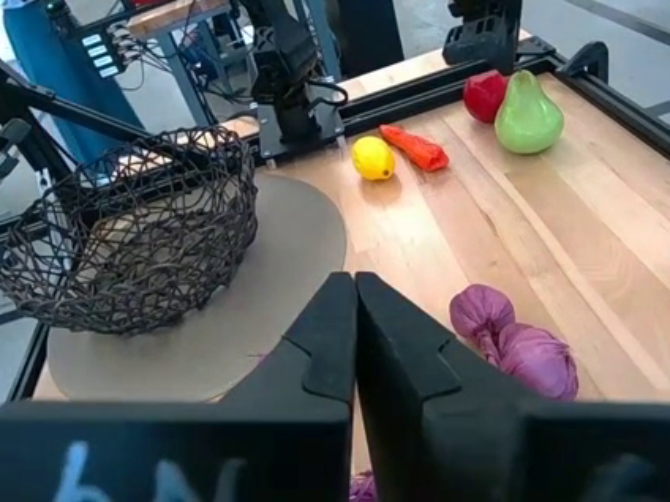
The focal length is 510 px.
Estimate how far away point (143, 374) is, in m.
0.514
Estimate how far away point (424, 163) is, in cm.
62.2
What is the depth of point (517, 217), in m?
0.524
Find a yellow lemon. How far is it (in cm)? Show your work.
Pixel: (370, 149)
Opposite edges: (372, 136), (372, 179)
Size in the image = 179 - 136 = 43 px
Physical size ~ 5.4 cm
Distance from the camera = focal length * physical size / size in the image = 510 * 5.4 / 43 = 64.0 cm
